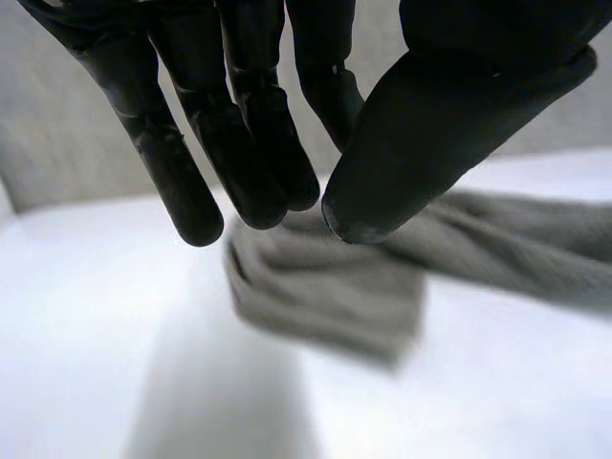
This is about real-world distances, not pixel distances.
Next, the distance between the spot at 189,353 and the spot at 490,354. 22.0 cm.
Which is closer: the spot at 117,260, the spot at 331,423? The spot at 331,423.
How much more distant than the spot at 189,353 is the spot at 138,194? 37.7 cm.
